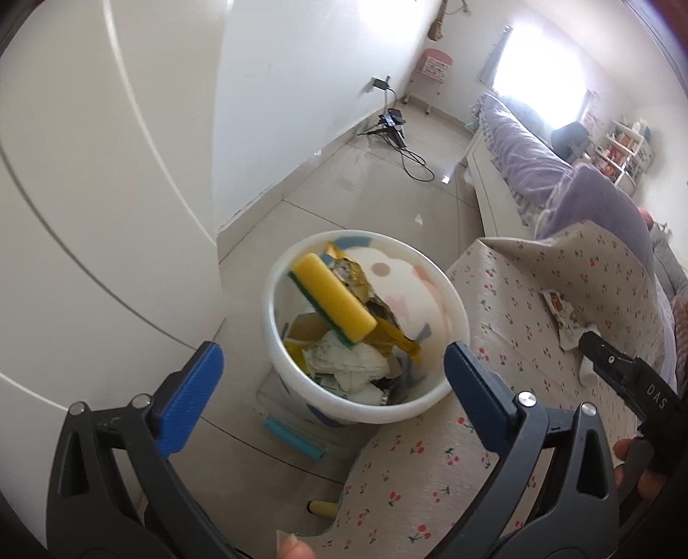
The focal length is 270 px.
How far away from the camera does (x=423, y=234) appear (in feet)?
2.831

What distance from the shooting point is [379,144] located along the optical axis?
4.206 feet

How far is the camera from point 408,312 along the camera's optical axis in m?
0.307

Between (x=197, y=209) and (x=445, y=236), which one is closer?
(x=197, y=209)

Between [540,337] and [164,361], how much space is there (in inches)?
18.74

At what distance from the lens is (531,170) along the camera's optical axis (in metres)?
0.527

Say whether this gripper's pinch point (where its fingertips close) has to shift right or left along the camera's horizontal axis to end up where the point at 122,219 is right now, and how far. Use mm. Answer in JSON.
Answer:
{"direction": "left", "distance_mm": 153}

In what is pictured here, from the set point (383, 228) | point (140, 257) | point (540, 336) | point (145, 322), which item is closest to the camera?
point (140, 257)

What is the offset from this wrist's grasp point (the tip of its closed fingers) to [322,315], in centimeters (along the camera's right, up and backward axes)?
(-0.8, -0.3, -9.1)

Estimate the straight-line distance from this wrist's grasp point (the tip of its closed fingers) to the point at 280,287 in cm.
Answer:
11.1

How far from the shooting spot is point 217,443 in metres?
0.344

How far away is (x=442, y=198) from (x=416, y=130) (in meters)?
0.997

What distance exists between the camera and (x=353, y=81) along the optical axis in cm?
79.5

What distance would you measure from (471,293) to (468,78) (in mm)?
3079

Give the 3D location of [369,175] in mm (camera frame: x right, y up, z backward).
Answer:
(147, 383, -1014)

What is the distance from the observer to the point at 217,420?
0.370 m

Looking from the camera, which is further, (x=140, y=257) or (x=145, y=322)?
(x=145, y=322)

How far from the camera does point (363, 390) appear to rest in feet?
0.814

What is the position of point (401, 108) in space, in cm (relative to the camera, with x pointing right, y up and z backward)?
(66.1, 155.2, -212.6)

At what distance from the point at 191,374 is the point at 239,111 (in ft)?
1.454

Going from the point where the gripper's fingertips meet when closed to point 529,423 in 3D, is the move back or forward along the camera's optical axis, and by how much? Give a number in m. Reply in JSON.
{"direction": "back", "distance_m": 0.081}

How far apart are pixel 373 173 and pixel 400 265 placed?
853mm

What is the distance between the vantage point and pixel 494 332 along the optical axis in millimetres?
221

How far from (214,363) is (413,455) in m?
0.167

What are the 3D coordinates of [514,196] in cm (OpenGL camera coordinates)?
(55.2, 22.3, -64.0)

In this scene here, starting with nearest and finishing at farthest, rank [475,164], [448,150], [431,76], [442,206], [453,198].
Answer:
[442,206] < [453,198] < [475,164] < [448,150] < [431,76]
